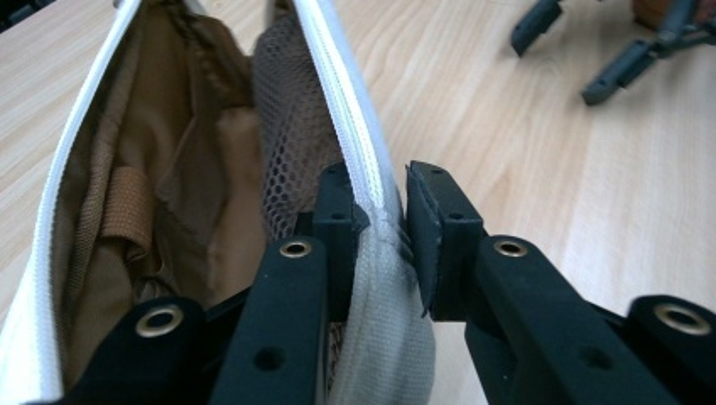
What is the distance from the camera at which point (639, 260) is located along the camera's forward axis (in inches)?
7.04

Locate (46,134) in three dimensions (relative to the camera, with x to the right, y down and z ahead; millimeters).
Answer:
(-228, -50, 265)

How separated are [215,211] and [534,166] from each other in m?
0.187

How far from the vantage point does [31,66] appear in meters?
0.316

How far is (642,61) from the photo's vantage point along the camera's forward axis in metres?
0.216

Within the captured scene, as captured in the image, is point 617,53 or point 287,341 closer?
point 287,341

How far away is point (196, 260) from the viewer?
0.187 meters

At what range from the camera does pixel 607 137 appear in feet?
0.740

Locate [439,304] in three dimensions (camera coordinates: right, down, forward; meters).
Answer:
(0.020, 0.024, 0.088)

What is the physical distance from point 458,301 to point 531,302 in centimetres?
2.8

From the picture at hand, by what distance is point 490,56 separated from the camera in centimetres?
27.9

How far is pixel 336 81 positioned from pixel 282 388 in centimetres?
8.5

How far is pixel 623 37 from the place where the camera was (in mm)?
282

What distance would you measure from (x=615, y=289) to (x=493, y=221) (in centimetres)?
6.3

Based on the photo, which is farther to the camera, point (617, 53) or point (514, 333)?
point (617, 53)

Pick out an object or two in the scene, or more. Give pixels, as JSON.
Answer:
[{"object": "open pouch", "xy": [168, 194]}]

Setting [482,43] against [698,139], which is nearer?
[698,139]

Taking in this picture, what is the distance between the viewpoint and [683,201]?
19.6cm
